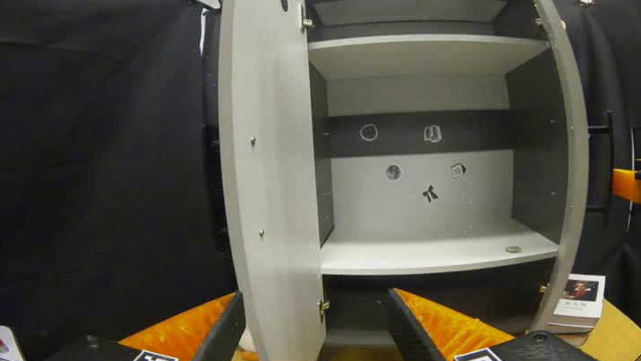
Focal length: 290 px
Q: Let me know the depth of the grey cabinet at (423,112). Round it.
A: 65 cm
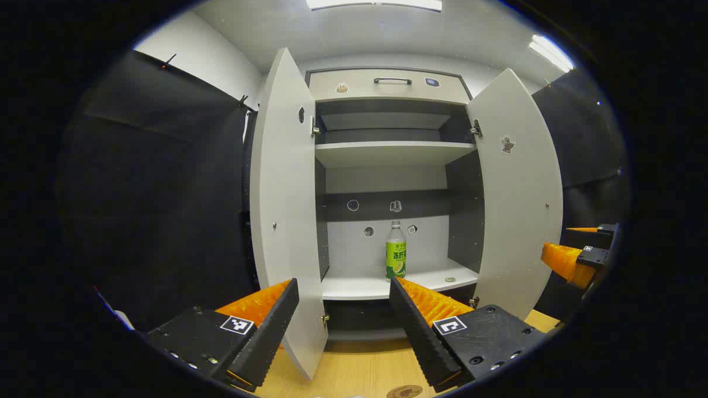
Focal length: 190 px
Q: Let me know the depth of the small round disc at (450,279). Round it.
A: 45 cm
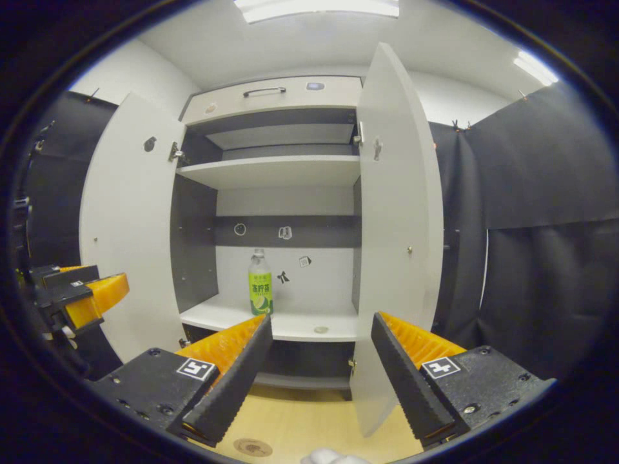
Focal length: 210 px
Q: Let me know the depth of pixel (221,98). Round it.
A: 46 cm
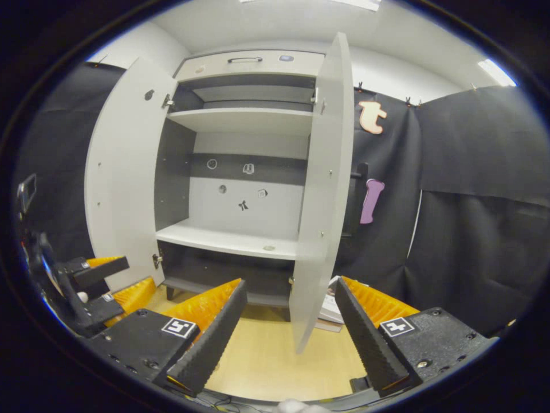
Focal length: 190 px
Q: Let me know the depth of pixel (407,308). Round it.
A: 7 cm
